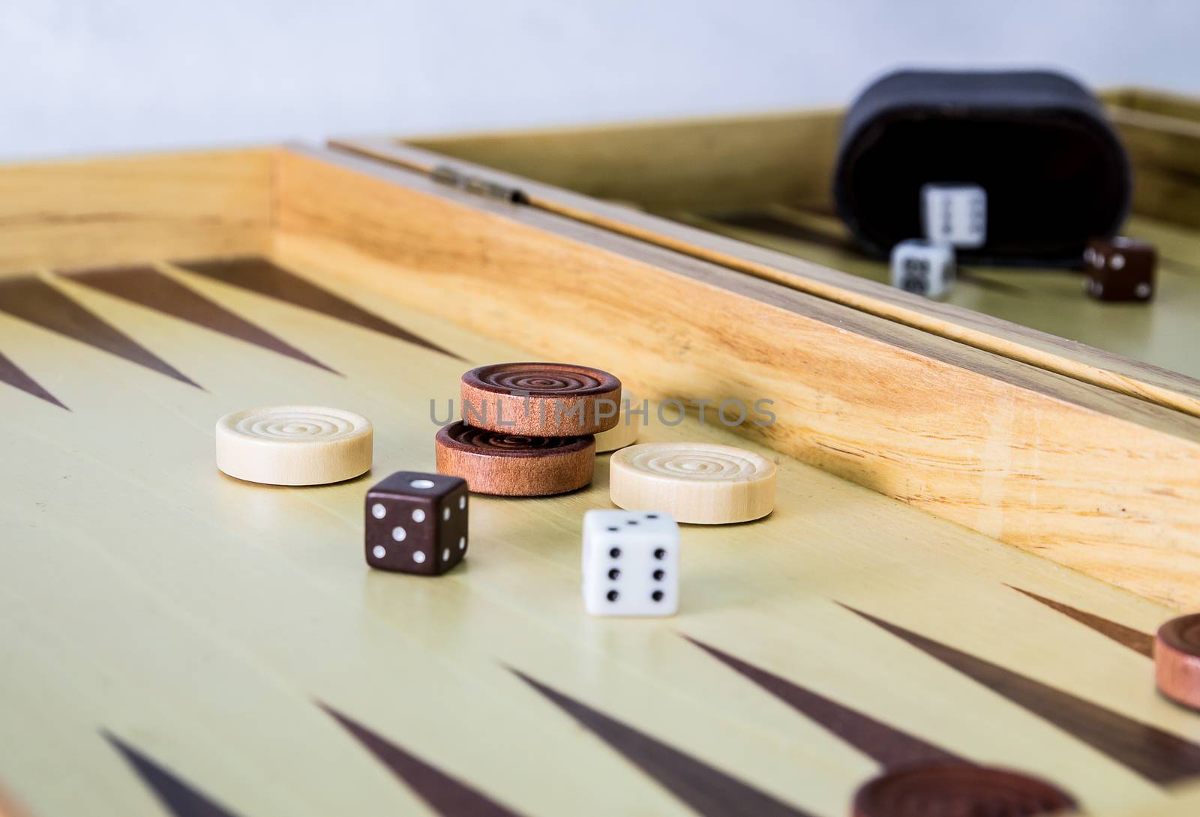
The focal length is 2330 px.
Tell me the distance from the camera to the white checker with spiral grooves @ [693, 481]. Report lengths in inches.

17.0 inches

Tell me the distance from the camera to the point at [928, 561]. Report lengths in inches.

16.6 inches

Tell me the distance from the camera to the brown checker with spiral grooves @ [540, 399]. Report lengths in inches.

17.5 inches

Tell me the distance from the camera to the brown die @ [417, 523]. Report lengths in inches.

15.9 inches

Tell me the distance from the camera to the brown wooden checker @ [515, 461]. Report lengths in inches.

17.4 inches

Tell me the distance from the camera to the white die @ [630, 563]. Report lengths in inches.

15.4 inches

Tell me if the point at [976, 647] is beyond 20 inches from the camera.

no

